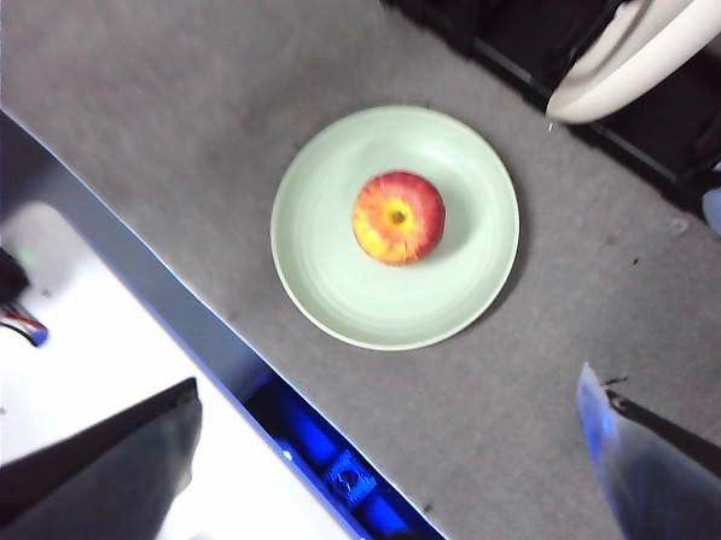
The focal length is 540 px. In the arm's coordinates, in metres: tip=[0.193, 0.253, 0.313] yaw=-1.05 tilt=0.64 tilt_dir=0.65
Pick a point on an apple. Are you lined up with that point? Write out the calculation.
Apple: at (399, 218)
Going straight down, the gripper lands at: (429, 423)
Error right in the picture ≈ -0.018 m
Error up in the picture ≈ 0.143 m
Picture right, in the arm's axes = (cos(yaw), sin(yaw)) = (cos(-1.05), sin(-1.05)) = (0.498, -0.867)
Picture up, in the arm's axes = (-sin(yaw), cos(yaw)) = (0.867, 0.498)
Move = error right × picture right + error up × picture up = -0.018 × (0.498, -0.867) + 0.143 × (0.867, 0.498) = (0.115, 0.087) m
New position = tip + move = (0.193, 0.253) + (0.115, 0.087) = (0.308, 0.340) m
Distance to move = √(0.115² + 0.087²) = 0.144 m
Lined up (within 0.02 m)? 0.144 ≥ 0.02, so no
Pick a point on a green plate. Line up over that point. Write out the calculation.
Green plate: at (379, 307)
Going straight down, the gripper lands at: (429, 423)
Error right in the picture ≈ -0.038 m
Error up in the picture ≈ 0.091 m
Picture right, in the arm's axes = (cos(yaw), sin(yaw)) = (cos(-1.05), sin(-1.05)) = (0.498, -0.867)
Picture up, in the arm's axes = (-sin(yaw), cos(yaw)) = (0.867, 0.498)
Move = error right × picture right + error up × picture up = -0.038 × (0.498, -0.867) + 0.091 × (0.867, 0.498) = (0.060, 0.078) m
New position = tip + move = (0.193, 0.253) + (0.060, 0.078) = (0.253, 0.331) m
Distance to move = √(0.060² + 0.078²) = 0.098 m
Lined up to begin with (within 0.02 m)? 0.098 ≥ 0.02, so no
